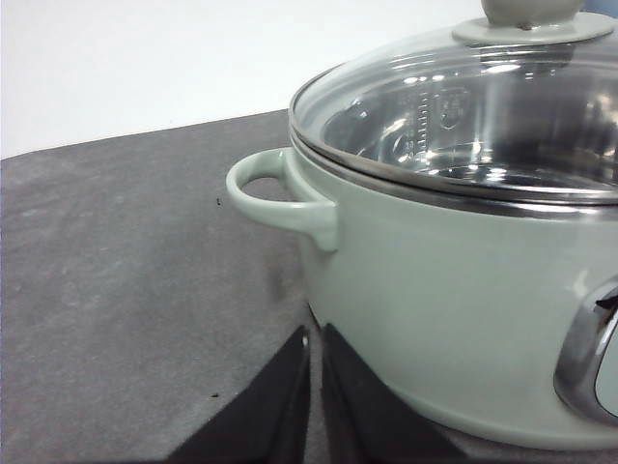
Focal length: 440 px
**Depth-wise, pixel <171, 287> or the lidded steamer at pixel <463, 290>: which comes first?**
the lidded steamer at pixel <463, 290>

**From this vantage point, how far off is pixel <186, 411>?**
approx. 255 millimeters

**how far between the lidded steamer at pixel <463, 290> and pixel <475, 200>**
approx. 35 millimeters

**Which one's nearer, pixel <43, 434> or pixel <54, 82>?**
pixel <43, 434>

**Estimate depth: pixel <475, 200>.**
approx. 142 millimeters

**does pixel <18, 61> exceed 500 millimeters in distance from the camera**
yes

